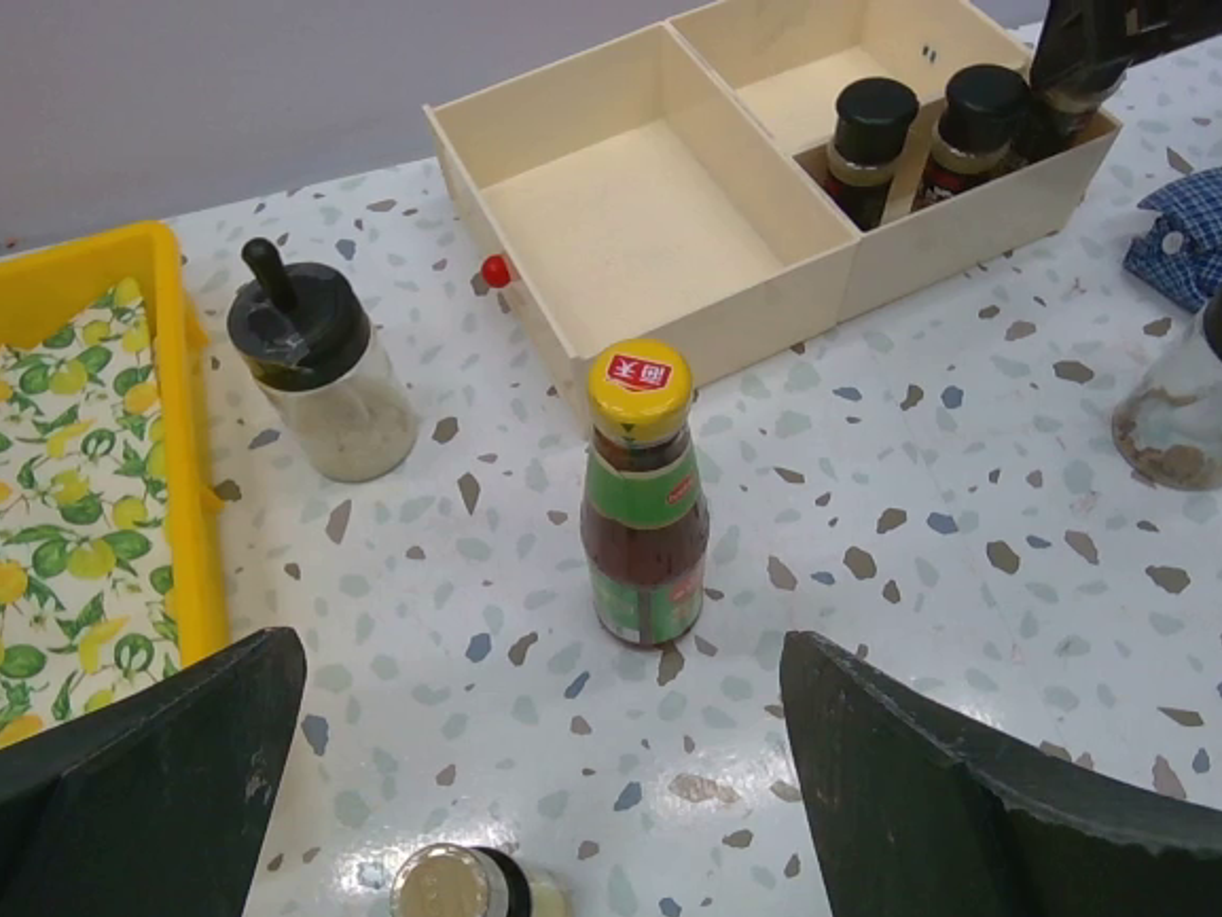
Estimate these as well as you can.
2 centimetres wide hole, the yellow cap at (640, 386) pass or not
No
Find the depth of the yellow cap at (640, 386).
About 25.0 centimetres
